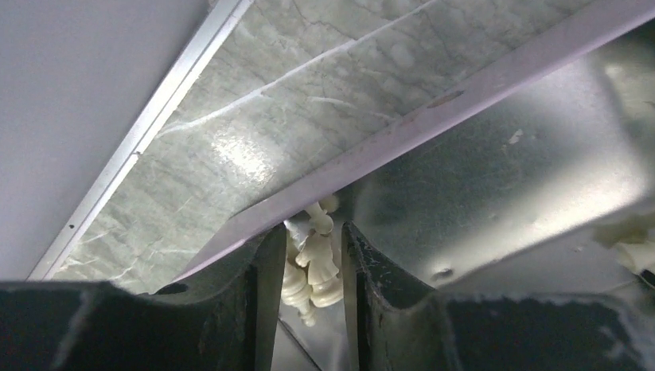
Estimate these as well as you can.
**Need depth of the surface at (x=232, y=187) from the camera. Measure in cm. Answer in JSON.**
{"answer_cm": 16.0}

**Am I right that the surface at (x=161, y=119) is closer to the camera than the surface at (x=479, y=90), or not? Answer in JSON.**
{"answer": false}

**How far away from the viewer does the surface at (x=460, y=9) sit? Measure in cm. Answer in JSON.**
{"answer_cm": 12.1}

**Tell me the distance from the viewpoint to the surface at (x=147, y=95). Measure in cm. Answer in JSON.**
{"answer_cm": 15.1}

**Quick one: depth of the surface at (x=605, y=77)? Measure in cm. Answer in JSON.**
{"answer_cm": 12.2}

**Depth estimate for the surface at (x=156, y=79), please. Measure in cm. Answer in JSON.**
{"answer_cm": 14.9}

